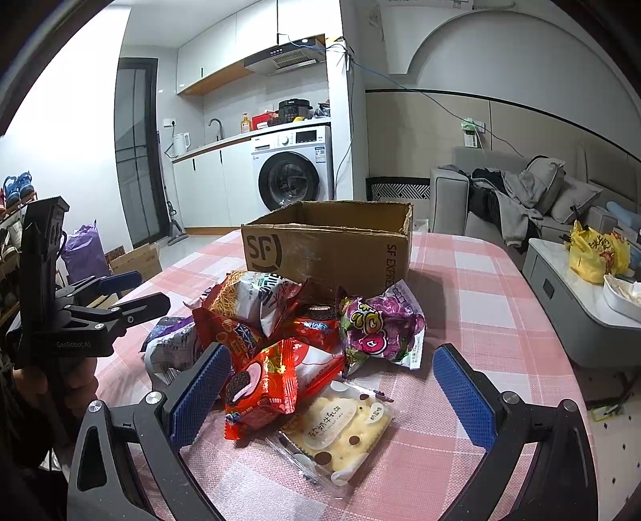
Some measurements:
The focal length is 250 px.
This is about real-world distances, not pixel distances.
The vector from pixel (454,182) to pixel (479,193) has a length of 0.6 feet.
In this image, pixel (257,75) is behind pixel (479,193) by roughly 2.7 feet.
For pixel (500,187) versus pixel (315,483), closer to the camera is pixel (315,483).
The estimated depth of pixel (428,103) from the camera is 5.6 feet.
